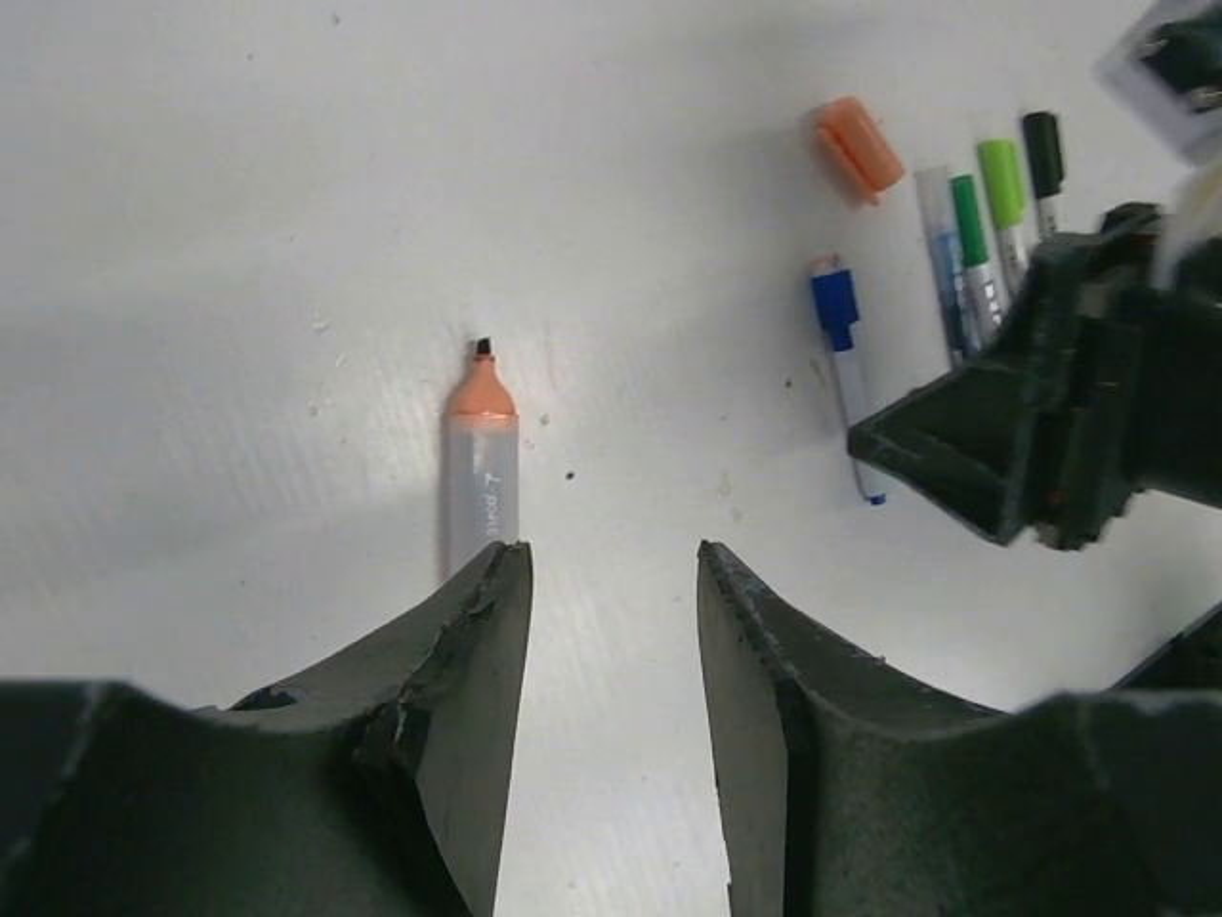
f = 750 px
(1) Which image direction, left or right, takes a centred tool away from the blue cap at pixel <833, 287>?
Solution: left
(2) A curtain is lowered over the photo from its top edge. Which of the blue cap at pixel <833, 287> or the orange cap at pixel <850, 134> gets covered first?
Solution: the orange cap
